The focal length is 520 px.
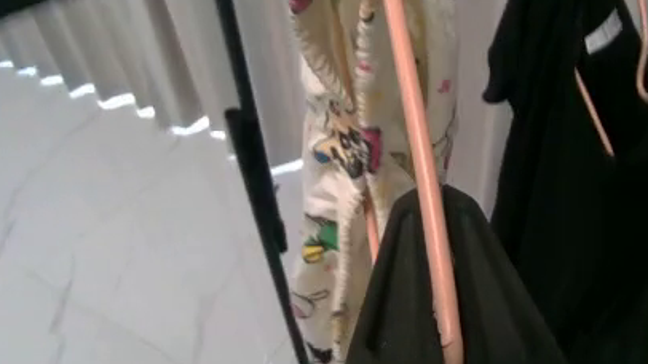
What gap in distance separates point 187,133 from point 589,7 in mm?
1774

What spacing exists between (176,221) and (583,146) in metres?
1.436

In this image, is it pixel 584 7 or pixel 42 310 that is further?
pixel 42 310

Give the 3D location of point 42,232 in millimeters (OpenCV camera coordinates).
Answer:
(-867, 161, 1712)

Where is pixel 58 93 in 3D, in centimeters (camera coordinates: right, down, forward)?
(-109.8, -36.6, 233.0)

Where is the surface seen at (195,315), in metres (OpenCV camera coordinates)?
(-0.335, 0.356, 1.404)

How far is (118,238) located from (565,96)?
58.92 inches

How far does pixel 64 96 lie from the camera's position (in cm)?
230.4

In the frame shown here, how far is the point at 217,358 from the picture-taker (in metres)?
1.299

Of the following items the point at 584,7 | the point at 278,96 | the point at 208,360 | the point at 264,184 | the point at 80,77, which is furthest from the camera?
the point at 80,77

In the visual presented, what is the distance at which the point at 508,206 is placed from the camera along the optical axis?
1.836 feet

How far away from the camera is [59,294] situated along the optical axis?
1.512 meters

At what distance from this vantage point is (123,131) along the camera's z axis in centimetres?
207.4

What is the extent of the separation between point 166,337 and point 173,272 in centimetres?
21.7

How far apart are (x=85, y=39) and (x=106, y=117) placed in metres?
0.298

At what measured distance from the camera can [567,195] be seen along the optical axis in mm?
447

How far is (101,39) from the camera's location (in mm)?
2060

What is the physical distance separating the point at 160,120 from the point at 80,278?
2.451 feet

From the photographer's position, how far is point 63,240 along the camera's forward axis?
167.7 centimetres

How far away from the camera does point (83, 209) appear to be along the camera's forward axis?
5.797 feet

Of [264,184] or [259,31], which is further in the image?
[259,31]

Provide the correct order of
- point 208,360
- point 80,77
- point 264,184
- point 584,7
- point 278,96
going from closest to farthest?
point 584,7 < point 264,184 < point 208,360 < point 278,96 < point 80,77

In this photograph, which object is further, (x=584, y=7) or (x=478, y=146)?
(x=478, y=146)
